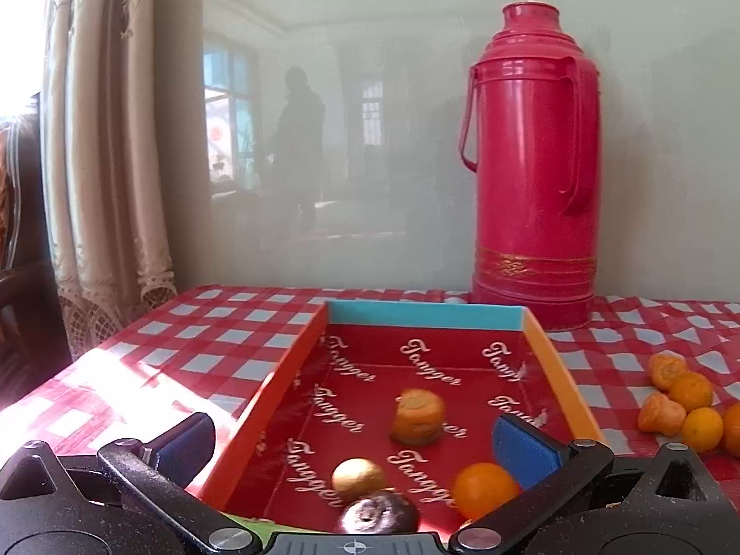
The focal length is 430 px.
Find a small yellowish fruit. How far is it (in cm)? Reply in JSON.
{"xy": [357, 479], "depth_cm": 19.5}
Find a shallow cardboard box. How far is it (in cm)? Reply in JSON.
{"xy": [551, 356], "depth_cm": 24.4}
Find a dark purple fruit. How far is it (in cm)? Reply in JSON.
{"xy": [375, 512], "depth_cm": 16.9}
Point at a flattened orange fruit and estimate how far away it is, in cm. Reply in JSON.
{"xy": [417, 414], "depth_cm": 24.8}
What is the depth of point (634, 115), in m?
0.44
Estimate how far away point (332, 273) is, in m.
0.61
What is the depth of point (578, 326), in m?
0.41
